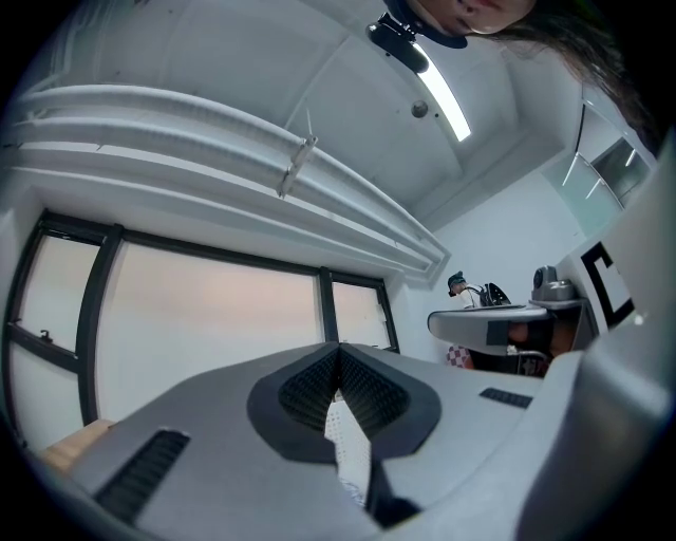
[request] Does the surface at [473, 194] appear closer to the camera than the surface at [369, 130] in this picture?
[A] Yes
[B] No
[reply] B
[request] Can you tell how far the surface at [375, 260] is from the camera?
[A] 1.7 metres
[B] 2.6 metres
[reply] A
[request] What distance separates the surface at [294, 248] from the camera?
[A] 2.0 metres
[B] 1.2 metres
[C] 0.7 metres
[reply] B
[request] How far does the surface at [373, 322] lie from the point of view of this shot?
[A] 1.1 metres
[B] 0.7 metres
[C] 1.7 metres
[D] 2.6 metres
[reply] C
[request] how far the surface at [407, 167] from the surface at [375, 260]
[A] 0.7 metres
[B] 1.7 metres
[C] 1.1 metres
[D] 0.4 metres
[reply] B
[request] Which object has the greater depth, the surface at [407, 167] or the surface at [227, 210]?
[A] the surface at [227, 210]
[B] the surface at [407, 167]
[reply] B
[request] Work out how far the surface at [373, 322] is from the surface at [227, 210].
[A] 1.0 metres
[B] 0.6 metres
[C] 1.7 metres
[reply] C
